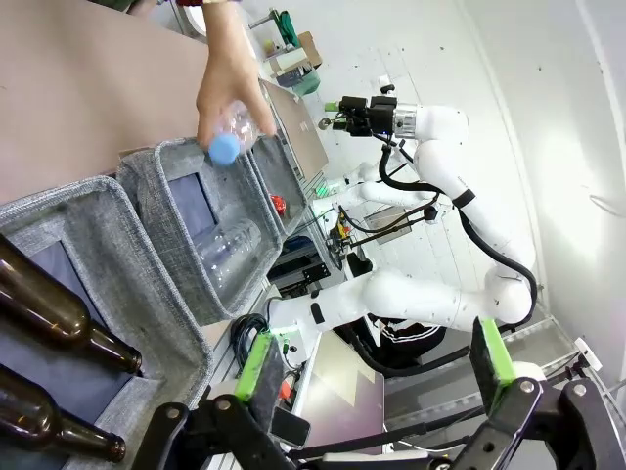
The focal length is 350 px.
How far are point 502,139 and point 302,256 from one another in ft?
7.16

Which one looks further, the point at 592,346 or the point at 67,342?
the point at 592,346

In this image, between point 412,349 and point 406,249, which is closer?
point 412,349

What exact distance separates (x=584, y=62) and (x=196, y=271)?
7.676 ft

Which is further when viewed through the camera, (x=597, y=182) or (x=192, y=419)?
(x=597, y=182)

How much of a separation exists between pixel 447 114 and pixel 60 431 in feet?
2.80

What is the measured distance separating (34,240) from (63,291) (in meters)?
0.07

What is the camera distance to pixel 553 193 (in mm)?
2275

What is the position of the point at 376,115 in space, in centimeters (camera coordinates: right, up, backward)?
(14.6, 29.0, -77.9)

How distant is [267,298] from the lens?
3.404 feet

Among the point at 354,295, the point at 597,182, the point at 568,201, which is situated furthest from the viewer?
the point at 568,201

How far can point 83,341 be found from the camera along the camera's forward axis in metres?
0.24

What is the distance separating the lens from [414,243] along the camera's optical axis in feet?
10.09

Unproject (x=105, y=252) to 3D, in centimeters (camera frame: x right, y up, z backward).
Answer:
(-20.3, -1.2, -30.5)

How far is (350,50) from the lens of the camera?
294.5 cm

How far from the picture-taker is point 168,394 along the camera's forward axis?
0.31 meters

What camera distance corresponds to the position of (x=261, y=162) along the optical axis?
0.92 m

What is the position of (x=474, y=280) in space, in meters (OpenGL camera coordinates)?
(1.476, -0.367, -2.998)

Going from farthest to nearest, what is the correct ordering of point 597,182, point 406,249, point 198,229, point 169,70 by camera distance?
point 406,249, point 597,182, point 169,70, point 198,229

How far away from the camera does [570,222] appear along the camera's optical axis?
2099 millimetres

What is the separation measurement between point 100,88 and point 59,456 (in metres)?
0.46

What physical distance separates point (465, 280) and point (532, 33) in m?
2.18

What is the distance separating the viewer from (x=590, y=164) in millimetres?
1733
